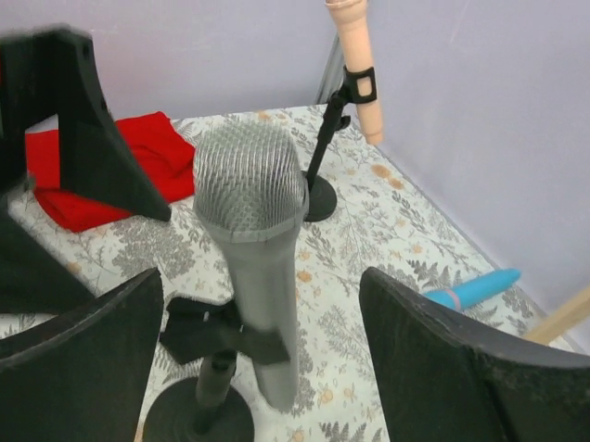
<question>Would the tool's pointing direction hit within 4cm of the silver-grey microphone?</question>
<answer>Yes.</answer>
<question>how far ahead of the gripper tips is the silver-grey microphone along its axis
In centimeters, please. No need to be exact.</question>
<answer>3cm.</answer>
